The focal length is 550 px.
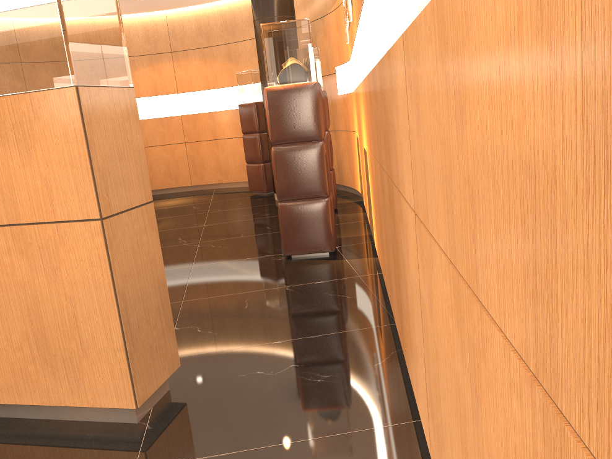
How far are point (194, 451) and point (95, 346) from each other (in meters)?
0.61

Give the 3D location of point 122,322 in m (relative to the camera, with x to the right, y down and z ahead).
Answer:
(-0.76, 0.38, 2.27)

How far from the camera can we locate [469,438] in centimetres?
108

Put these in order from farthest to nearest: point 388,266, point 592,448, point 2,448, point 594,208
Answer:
1. point 388,266
2. point 2,448
3. point 592,448
4. point 594,208

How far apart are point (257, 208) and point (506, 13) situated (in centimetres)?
726

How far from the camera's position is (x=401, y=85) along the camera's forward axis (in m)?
1.69

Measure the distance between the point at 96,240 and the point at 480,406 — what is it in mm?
1712

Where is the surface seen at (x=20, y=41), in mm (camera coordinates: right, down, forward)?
(-1085, -712, 2086)

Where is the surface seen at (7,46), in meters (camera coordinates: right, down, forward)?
(-1.14, -0.70, 2.10)

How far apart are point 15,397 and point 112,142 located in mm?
1261

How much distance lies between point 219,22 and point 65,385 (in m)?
8.60

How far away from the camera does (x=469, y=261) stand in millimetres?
932

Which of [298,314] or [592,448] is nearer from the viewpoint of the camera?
[592,448]

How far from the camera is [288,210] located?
478 centimetres

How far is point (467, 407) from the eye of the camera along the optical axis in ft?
3.51

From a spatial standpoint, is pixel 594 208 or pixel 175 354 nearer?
pixel 594 208

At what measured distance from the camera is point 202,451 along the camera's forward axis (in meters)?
2.17

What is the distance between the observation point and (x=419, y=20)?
1220mm

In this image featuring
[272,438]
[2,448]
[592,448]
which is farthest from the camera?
[2,448]

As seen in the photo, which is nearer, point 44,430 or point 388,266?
point 44,430

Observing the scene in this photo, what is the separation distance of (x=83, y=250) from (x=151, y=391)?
2.32 feet

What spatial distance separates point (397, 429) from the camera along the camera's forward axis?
217 centimetres

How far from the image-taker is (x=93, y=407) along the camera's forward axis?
2473 mm
